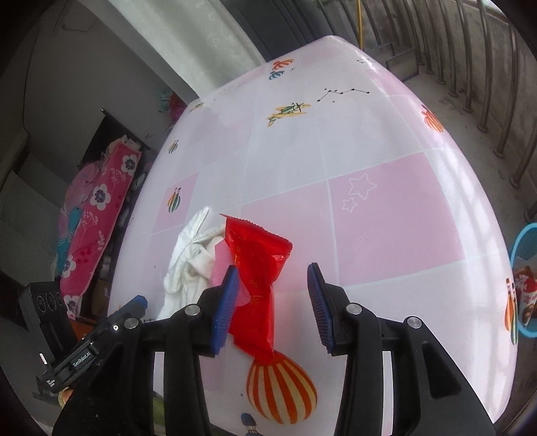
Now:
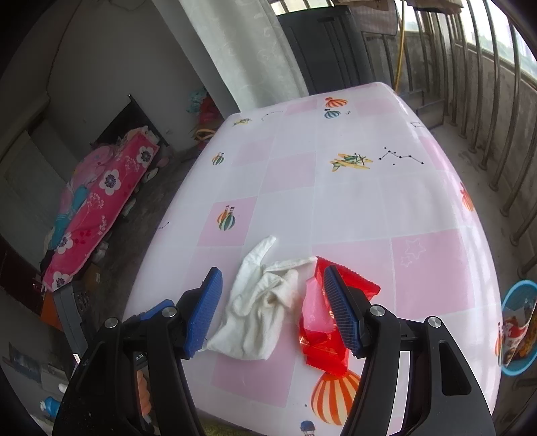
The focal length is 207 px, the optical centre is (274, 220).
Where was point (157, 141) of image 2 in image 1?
[138, 147]
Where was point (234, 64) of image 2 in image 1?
[186, 55]
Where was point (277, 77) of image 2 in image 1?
[231, 57]
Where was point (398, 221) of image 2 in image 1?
[337, 158]
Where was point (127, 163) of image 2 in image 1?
[113, 175]
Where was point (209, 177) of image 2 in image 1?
[165, 166]
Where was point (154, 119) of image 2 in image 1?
[132, 127]
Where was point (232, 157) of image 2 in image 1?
[185, 141]
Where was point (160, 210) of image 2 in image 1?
hidden
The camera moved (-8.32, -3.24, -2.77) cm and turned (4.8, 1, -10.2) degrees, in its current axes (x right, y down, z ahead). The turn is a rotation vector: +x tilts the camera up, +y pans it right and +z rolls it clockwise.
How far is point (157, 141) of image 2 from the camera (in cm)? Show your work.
In image 1: (138, 147)
Lens distortion: too large to triangulate
Depth ≈ 194.5 cm
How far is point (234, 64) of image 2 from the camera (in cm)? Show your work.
In image 1: (186, 55)
Lens distortion: too large to triangulate
Depth ≈ 66.4 cm
